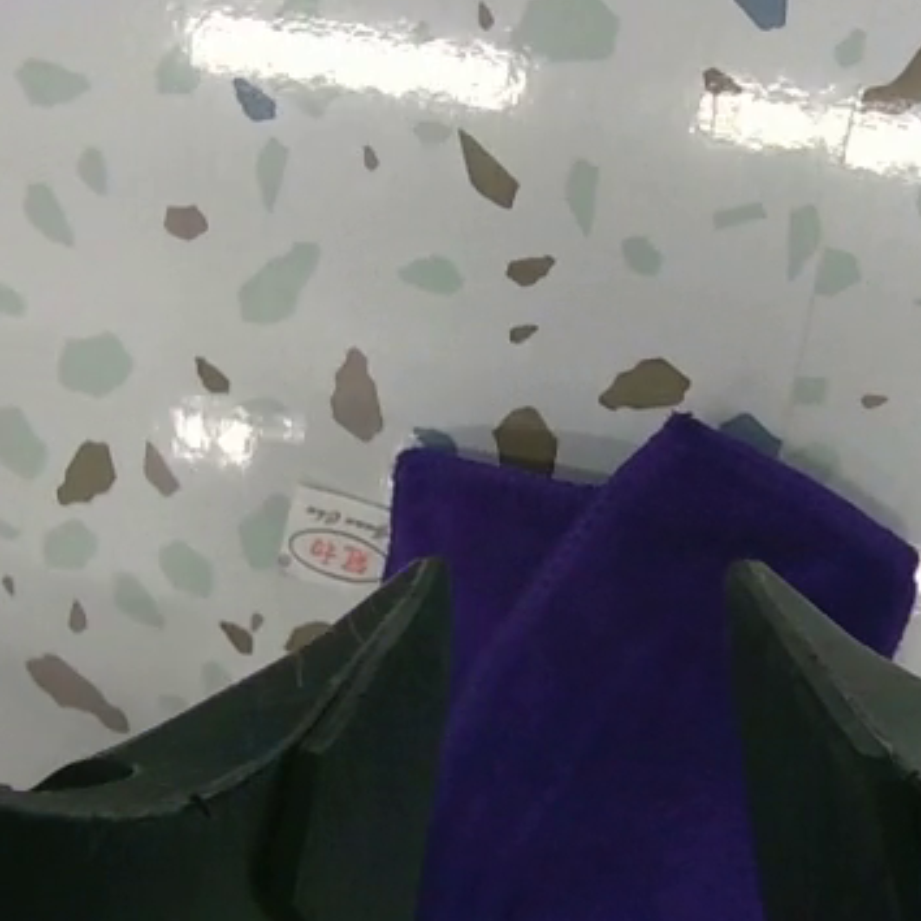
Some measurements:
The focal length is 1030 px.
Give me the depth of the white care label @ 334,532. The white care label @ 334,532 is at a depth of 243 mm.
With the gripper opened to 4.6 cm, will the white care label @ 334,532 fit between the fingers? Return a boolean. True
